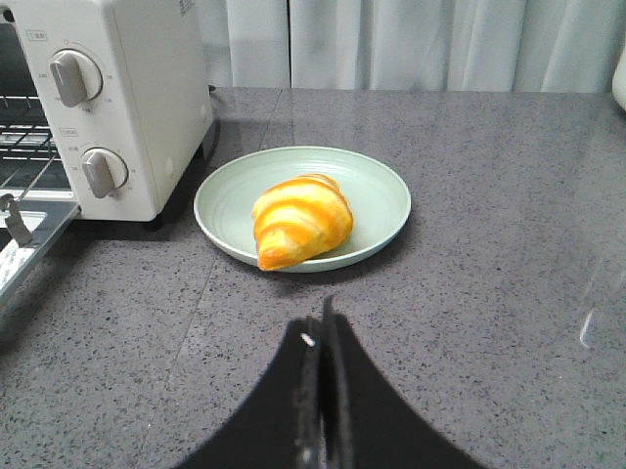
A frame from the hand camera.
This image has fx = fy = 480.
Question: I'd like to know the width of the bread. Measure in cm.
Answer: Roughly 7.9 centimeters

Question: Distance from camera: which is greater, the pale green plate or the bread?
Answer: The pale green plate

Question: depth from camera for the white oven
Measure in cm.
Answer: Roughly 34.7 centimeters

